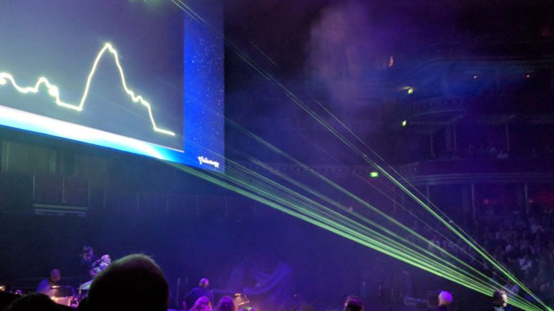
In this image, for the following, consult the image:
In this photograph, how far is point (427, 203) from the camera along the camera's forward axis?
24218mm

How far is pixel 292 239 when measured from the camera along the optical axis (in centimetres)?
1956

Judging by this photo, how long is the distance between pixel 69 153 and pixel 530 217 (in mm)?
19584

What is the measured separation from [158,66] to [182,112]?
1.01 m

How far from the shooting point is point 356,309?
6182mm

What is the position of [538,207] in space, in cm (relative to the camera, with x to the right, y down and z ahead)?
(1320, 265, 2377)

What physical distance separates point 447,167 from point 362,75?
7.27m

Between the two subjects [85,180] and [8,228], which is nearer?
[8,228]

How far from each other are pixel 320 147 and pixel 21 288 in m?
16.9

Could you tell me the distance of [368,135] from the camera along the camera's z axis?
26.4 m

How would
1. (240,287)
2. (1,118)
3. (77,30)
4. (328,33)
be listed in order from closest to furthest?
(1,118) → (77,30) → (240,287) → (328,33)

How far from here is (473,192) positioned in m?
23.3

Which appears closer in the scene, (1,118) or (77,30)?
(1,118)

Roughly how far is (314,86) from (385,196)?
692cm

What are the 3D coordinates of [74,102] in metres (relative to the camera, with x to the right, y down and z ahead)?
(-3.08, -0.80, 7.06)

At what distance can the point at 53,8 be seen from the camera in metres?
6.83

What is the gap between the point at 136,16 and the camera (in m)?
8.47

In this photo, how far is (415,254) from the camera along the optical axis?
65.4ft

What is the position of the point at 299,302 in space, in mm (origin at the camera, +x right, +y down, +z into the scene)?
(799, 5313, 16660)

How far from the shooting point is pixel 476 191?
2414cm

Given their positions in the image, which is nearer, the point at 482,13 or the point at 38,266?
the point at 38,266

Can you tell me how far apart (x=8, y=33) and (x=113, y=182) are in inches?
323

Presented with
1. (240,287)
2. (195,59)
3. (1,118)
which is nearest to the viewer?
(1,118)
